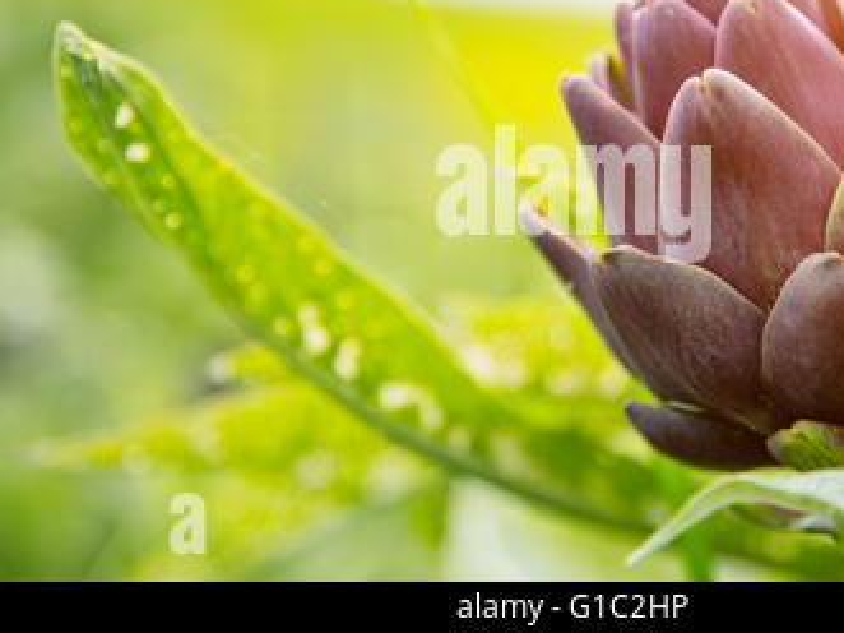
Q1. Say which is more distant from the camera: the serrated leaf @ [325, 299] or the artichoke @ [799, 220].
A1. The serrated leaf is the more distant one.

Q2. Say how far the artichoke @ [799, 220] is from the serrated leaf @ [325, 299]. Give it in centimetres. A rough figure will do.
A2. About 14 centimetres.

